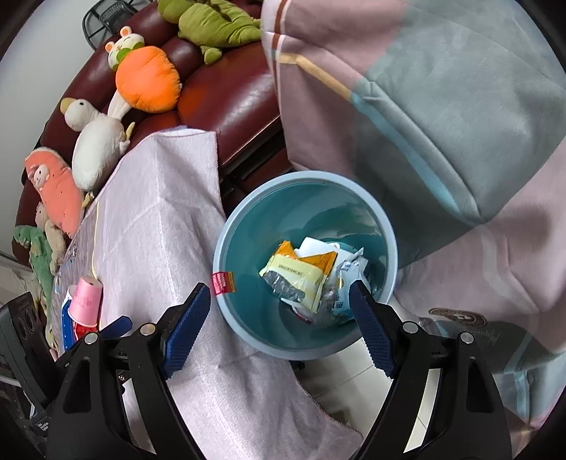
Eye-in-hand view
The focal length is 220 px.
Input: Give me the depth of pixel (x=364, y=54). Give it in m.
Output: 0.142 meters
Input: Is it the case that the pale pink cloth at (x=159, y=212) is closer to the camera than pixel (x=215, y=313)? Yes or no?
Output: no
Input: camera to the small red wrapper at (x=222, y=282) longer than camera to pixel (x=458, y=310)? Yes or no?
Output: yes
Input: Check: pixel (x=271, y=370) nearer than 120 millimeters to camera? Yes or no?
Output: no
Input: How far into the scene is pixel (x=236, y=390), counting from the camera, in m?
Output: 0.186 meters
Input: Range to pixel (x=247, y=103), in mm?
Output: 450 millimeters
